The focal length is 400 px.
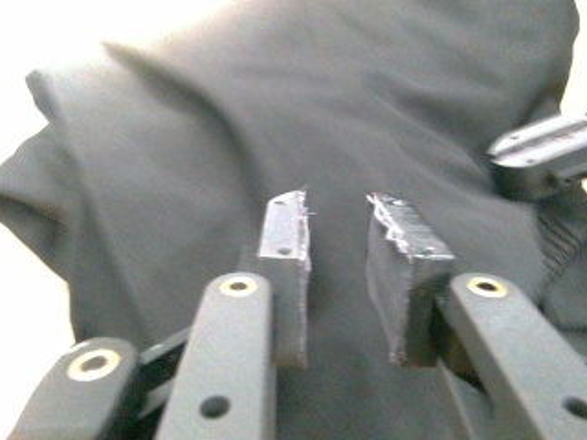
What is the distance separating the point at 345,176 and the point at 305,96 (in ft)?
0.161

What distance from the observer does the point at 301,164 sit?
0.591 ft

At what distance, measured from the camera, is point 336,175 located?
0.587 ft

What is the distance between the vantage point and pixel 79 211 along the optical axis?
164 mm

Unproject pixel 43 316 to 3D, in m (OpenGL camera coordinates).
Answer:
(-0.092, -0.035, -0.146)

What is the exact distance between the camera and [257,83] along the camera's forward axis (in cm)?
19.8

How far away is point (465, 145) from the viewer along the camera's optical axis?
19.2 centimetres

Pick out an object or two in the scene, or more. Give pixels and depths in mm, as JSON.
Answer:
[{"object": "dark cloth", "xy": [276, 110], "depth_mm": 190}]

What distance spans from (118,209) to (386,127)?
127mm

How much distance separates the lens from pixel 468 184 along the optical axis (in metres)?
0.182

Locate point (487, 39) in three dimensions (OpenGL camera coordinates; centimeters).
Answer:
(10.5, 9.8, -21.3)

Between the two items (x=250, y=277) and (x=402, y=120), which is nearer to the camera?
(x=250, y=277)

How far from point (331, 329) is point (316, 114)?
102 millimetres

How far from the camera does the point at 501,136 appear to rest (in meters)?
0.192

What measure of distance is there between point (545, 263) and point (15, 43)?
29.6 centimetres

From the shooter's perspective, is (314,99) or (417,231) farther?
(314,99)

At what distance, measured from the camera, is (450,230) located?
168 mm

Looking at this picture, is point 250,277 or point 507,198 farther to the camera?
point 507,198
